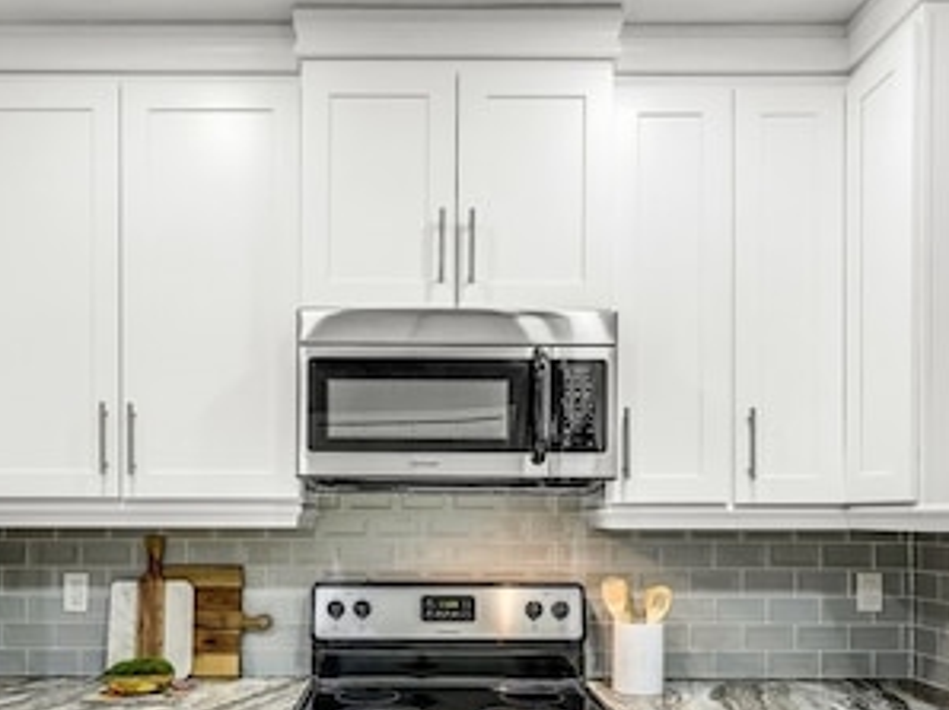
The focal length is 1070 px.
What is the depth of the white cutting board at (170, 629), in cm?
277.7
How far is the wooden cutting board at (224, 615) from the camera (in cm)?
283.2
